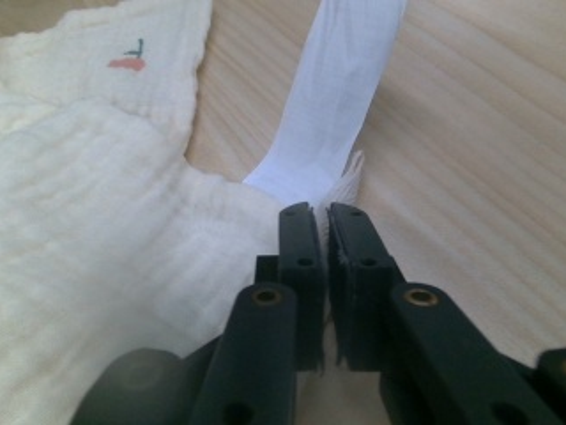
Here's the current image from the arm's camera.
Give the depth of the crinkly cream cloth at (25, 266) relative to the camera. 4.0 inches.
What's the depth of point (149, 261) in this frame? 3.9 inches.
the depth at point (27, 130)? 5.7 inches.
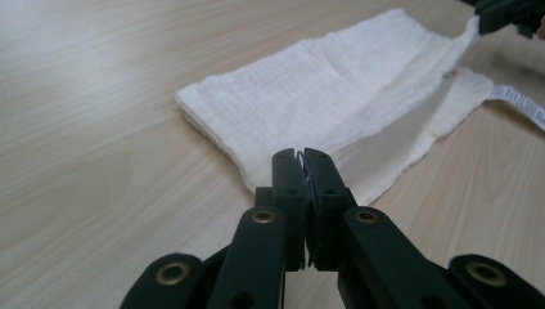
Give the depth of the cloth at (334, 90) relative to the camera. 8.9 inches.
What's the depth of point (388, 90) in this frame? 9.6 inches.
the depth at point (243, 193)? 6.1 inches.
